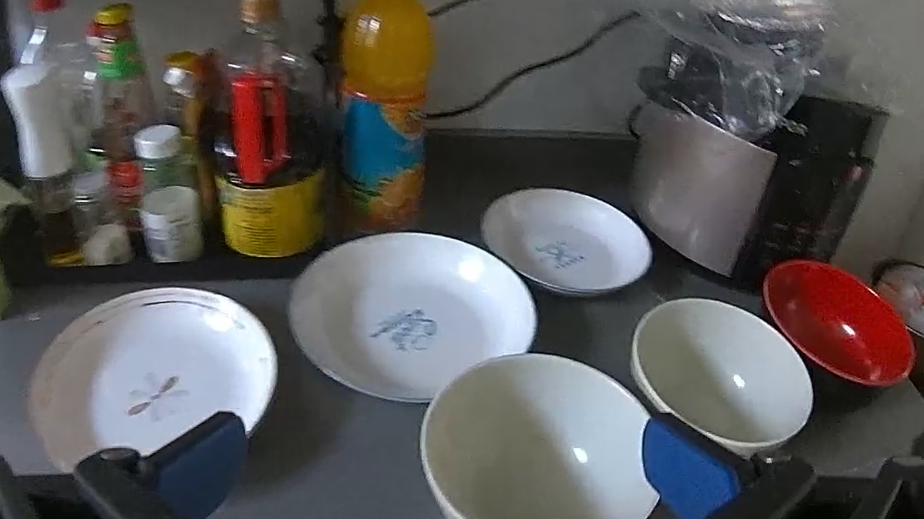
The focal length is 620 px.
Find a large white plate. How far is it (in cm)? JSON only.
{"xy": [411, 323], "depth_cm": 55.2}
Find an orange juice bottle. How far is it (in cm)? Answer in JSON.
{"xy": [386, 98], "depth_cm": 53.1}
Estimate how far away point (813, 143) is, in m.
0.490
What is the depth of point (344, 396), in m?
0.483
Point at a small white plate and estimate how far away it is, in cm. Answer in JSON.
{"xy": [566, 244], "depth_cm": 66.6}
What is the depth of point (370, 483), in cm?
42.4
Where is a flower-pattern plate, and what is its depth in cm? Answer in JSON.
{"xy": [153, 373], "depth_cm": 47.0}
